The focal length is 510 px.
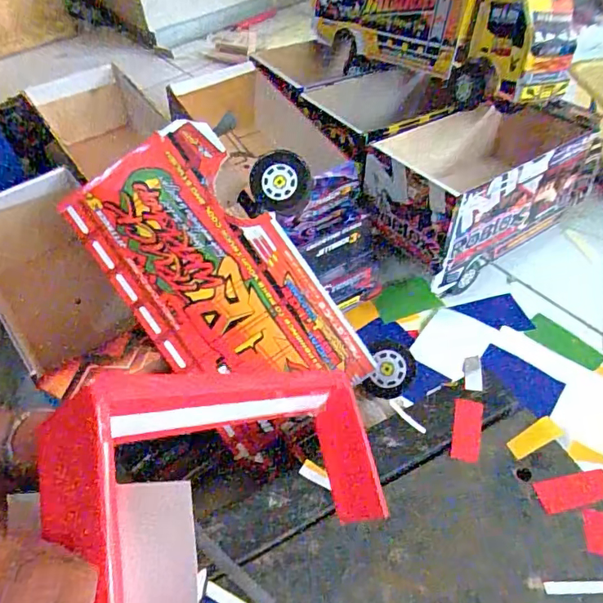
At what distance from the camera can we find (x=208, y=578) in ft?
0.882

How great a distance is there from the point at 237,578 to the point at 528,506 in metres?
0.163

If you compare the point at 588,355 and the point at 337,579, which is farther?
the point at 588,355

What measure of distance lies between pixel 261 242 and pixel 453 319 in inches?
11.89

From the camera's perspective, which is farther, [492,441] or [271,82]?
[271,82]

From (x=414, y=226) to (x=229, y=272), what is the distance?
0.228 m

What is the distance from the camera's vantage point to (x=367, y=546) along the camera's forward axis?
0.276 metres

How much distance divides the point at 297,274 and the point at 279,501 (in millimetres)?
174

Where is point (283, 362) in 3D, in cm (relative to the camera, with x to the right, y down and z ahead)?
(-1.5, 4.8, 40.3)

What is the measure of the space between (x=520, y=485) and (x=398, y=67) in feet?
1.728

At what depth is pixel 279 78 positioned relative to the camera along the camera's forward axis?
0.659 m

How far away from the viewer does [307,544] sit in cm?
27.7

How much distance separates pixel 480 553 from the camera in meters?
0.271

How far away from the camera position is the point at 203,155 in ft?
1.303

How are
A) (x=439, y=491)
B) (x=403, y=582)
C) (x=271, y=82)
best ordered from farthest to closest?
1. (x=271, y=82)
2. (x=439, y=491)
3. (x=403, y=582)

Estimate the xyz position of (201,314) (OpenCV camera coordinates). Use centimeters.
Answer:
(-8.1, 1.0, 41.0)

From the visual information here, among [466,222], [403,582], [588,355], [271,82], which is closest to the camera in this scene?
[403,582]

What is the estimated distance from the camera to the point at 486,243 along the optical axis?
562mm

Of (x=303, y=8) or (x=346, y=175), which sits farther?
(x=303, y=8)

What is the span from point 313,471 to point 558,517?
0.136 m

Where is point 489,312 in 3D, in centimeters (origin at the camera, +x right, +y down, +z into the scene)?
(23.1, 1.3, 62.5)

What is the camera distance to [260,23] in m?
1.230

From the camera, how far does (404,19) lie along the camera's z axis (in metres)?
0.602
